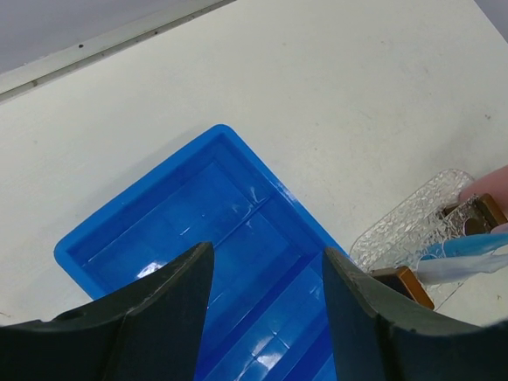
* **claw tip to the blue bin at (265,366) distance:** 29 cm
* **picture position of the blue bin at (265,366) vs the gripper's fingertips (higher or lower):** lower
